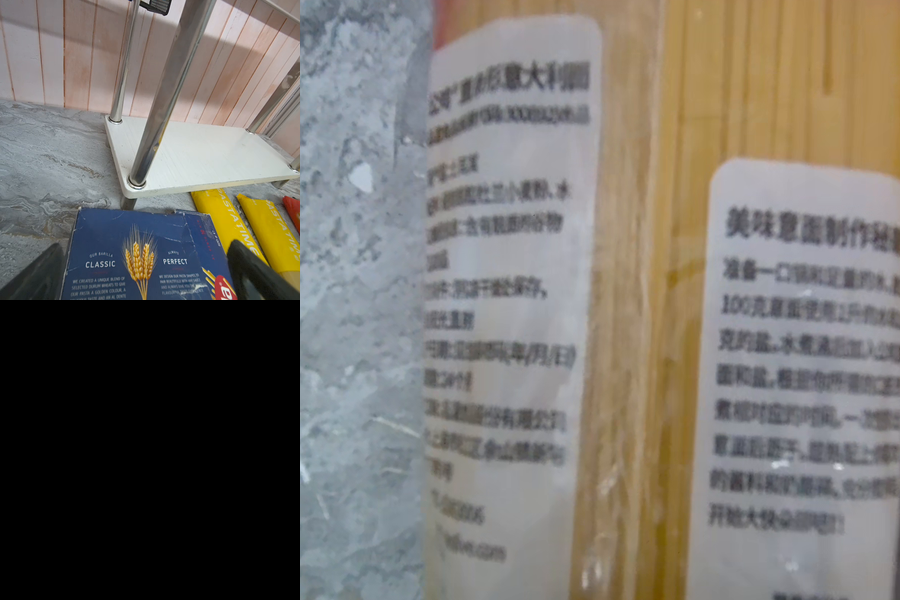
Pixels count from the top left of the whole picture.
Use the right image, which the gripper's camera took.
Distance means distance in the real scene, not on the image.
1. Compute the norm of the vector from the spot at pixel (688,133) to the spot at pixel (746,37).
1.5 cm
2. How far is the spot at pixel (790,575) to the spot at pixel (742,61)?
6.1 cm
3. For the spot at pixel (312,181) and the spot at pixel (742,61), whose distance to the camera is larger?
the spot at pixel (312,181)
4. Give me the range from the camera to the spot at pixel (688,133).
6.6 cm
